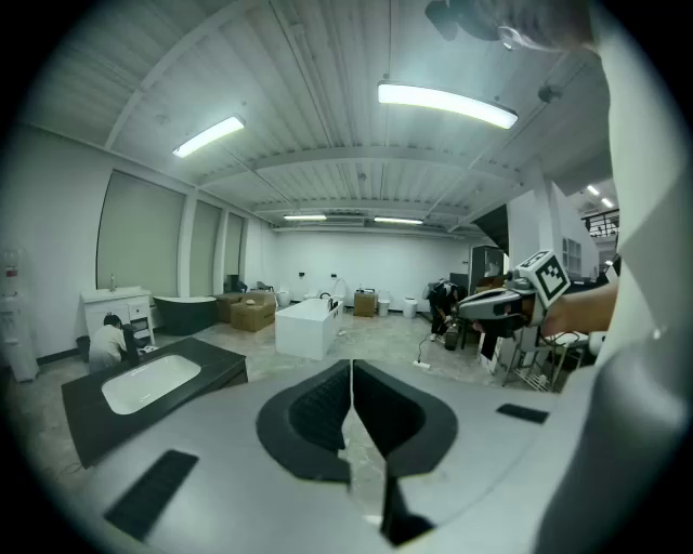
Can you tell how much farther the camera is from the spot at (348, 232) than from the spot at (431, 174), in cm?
Roughly 282cm farther from the camera.

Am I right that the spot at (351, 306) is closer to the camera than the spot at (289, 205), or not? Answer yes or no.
no

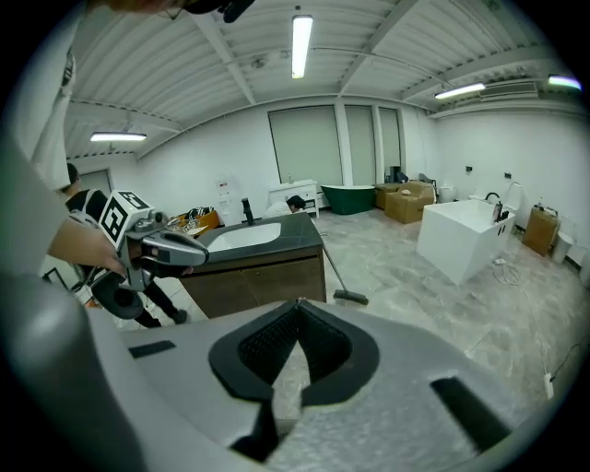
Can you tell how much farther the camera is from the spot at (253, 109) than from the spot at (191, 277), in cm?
Roughly 192cm farther from the camera.

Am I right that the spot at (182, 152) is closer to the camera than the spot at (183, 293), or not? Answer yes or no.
no

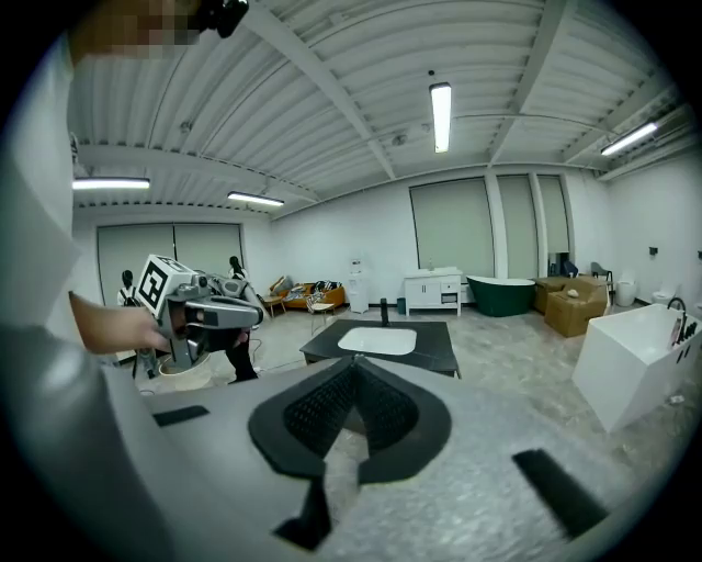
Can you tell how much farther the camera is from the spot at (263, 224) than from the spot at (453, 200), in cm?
Roughly 174cm farther from the camera.

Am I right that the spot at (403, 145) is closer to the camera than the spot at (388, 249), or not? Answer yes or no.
yes

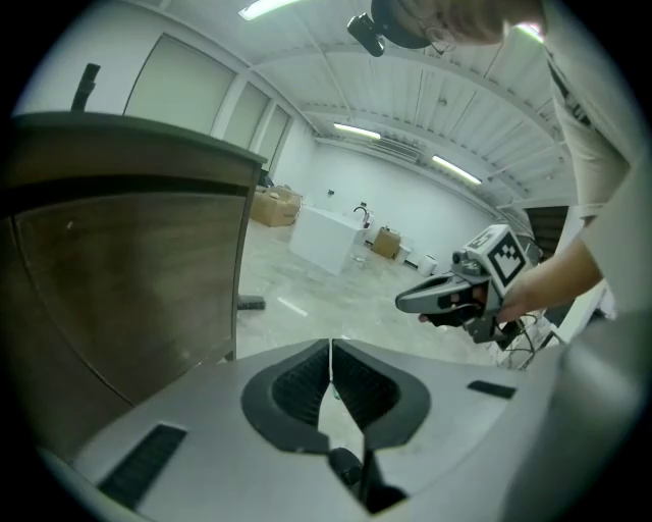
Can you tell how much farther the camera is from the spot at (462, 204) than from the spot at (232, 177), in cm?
Roughly 312cm farther from the camera.

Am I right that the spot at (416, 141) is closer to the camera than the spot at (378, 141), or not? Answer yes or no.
yes

